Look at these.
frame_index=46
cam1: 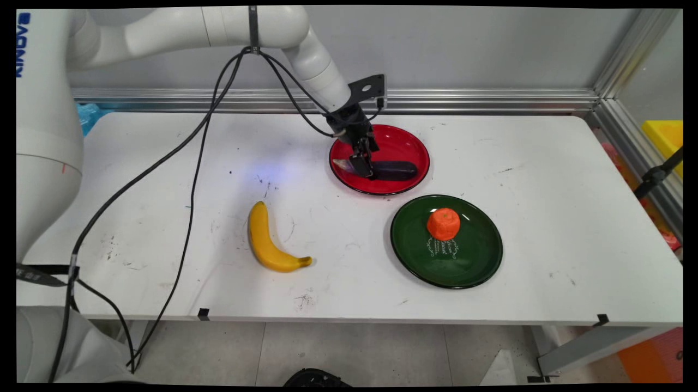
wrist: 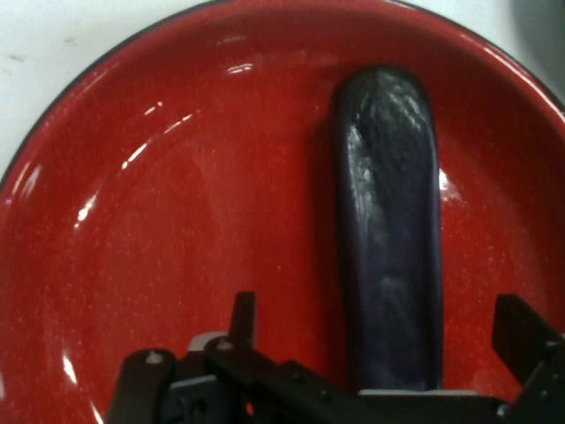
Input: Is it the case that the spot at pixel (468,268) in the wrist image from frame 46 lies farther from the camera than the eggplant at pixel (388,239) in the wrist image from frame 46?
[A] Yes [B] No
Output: [A] Yes
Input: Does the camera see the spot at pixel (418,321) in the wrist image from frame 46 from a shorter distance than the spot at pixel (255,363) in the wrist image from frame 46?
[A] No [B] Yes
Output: [A] No
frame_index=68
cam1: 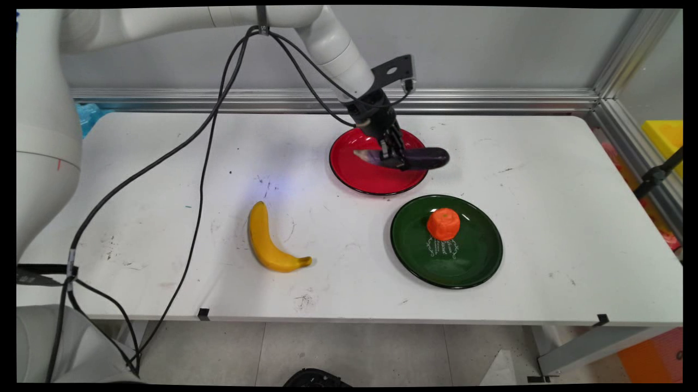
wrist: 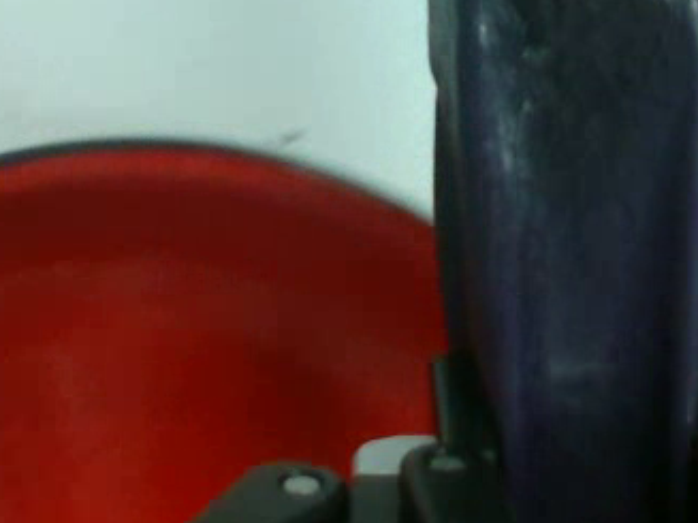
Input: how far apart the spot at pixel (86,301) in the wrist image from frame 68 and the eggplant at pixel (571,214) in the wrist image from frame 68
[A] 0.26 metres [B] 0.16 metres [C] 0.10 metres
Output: [B] 0.16 metres
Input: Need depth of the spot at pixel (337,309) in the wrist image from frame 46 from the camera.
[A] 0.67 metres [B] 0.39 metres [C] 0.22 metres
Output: [C] 0.22 metres
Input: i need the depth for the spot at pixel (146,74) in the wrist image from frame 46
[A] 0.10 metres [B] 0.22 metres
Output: [B] 0.22 metres
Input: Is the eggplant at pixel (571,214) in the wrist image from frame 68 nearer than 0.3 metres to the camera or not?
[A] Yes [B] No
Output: [A] Yes
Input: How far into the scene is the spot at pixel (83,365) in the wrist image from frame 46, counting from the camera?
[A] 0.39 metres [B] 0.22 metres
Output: [B] 0.22 metres
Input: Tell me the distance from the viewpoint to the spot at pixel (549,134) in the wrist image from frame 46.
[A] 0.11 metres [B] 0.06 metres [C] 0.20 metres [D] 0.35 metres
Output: [C] 0.20 metres
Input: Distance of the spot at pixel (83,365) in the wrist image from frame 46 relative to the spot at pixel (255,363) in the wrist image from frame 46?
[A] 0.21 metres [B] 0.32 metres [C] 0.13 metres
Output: [C] 0.13 metres
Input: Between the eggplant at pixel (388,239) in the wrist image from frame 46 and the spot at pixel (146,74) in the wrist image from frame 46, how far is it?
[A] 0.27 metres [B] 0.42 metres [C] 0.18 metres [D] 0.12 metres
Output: [D] 0.12 metres
